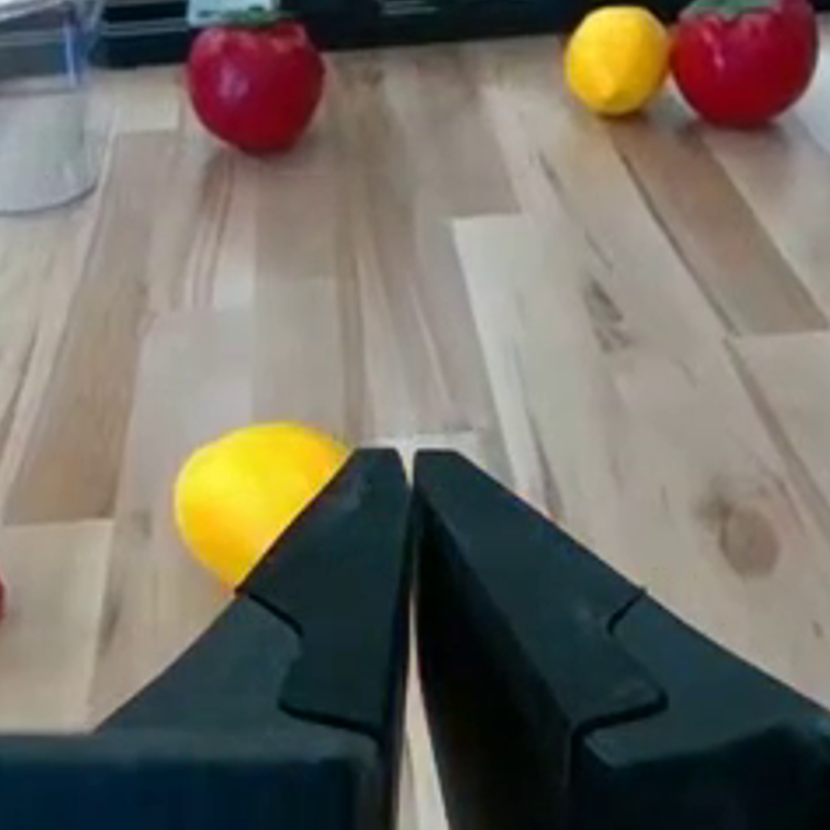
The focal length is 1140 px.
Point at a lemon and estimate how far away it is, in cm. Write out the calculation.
Location: (257, 502)
Opposite edges: (187, 551), (300, 422)
Span in pixels = √((300 - 187)² + (551 - 422)²) = 171 px
Physical span ≈ 4.9 cm
Depth = focal length × physical span / span in pixels = 1140 × 4.9 / 171 = 32.7 cm
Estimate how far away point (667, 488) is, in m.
0.360
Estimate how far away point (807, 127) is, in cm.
55.0
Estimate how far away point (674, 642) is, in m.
0.068
